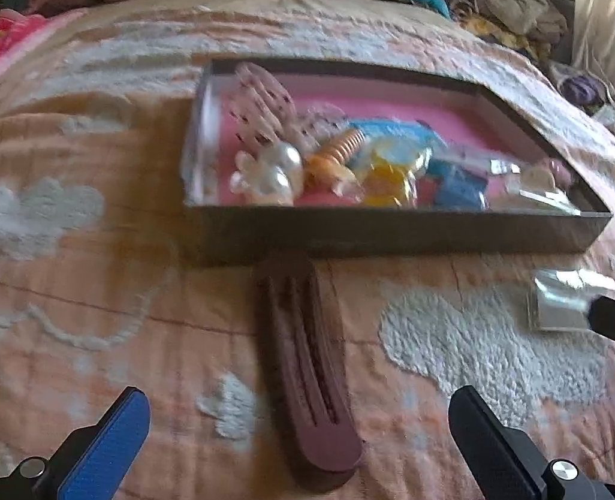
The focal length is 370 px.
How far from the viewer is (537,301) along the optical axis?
195 millimetres

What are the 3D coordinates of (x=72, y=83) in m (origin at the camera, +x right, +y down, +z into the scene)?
(-0.283, -0.215, 0.354)

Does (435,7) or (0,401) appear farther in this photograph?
(435,7)

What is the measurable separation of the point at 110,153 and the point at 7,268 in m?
0.120

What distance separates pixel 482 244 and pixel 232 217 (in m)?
0.148

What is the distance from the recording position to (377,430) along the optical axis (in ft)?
0.465

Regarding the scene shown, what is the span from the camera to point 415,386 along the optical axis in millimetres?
157

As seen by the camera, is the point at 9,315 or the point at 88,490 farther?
the point at 9,315

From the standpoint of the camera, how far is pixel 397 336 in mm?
174

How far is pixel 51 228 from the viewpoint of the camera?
18.9 cm

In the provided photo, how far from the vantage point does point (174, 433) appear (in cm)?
12.9

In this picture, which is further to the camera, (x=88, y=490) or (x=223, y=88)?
(x=223, y=88)

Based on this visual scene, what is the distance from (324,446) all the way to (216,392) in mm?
51

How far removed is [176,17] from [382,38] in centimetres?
36.9

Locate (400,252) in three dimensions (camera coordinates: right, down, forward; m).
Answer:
(0.051, 0.001, 0.201)

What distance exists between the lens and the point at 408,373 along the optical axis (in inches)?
6.34

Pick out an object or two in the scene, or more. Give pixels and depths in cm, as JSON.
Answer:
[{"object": "peach quilt", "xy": [57, 292], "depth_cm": 15.9}]

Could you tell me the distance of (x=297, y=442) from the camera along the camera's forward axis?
12.4 centimetres
